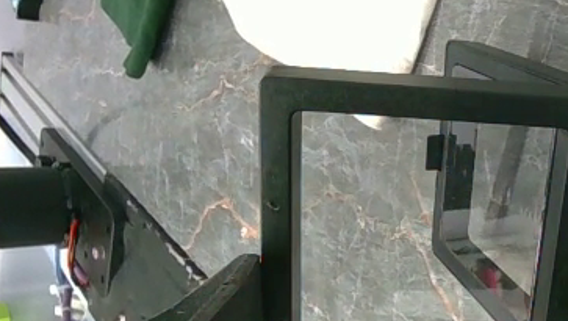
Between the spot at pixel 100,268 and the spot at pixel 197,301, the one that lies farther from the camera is the spot at pixel 100,268.
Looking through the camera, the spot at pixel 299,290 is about 14.6 centimetres away.
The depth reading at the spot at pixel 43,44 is 69.1 centimetres.
